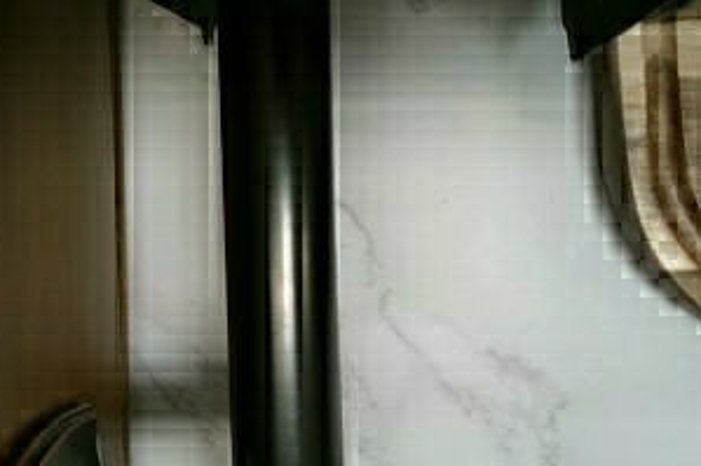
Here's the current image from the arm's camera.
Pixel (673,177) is 16 millimeters above the work surface.
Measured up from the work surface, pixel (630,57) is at 16 millimeters.
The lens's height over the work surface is 212 millimeters.
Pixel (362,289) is 0 millimeters above the work surface.
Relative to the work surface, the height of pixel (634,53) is 16 millimeters.
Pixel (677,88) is 15 millimeters above the work surface.
